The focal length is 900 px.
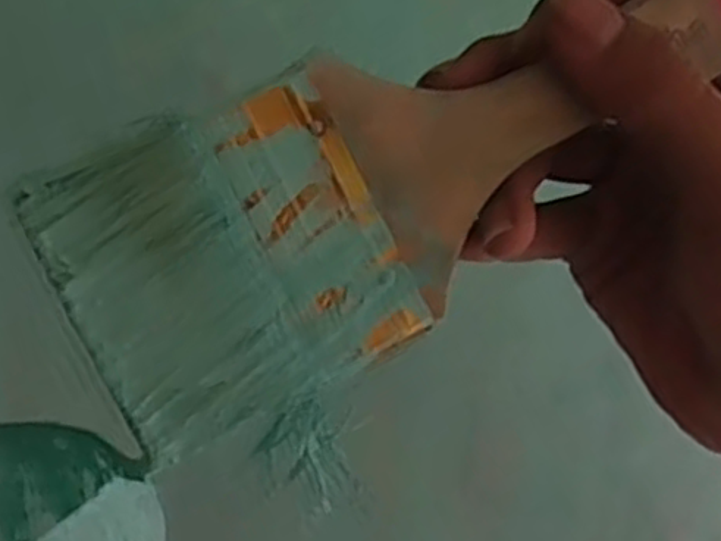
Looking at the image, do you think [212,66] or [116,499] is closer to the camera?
[116,499]

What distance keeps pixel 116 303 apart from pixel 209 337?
0.070 feet

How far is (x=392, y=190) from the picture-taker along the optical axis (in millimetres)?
206

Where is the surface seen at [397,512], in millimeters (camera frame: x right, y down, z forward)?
(17, 117, 445)

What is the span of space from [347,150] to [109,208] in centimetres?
5.4

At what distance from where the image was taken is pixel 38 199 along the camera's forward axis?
0.186 m

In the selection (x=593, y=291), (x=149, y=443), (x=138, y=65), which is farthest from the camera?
(x=138, y=65)

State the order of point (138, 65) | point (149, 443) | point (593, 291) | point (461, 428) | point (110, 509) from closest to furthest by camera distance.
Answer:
point (110, 509) → point (149, 443) → point (593, 291) → point (138, 65) → point (461, 428)

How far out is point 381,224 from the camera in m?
0.205

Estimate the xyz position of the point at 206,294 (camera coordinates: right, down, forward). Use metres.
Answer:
(-0.034, 0.005, 0.195)

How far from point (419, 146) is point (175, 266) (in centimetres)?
6.1

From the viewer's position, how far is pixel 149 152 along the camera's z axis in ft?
0.631

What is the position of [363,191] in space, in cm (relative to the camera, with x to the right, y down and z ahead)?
(0.0, -1.8, 20.4)

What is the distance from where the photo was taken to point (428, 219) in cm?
20.8

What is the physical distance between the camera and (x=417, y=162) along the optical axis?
207 mm

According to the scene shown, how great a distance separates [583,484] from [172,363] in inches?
12.11

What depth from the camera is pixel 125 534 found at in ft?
0.562

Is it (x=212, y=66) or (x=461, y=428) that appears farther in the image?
(x=461, y=428)

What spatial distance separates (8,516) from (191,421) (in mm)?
60

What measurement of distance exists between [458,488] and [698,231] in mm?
255

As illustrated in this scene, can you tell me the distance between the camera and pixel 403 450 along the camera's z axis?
0.439 metres

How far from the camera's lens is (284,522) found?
1.425 feet

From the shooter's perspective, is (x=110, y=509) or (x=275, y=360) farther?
(x=275, y=360)
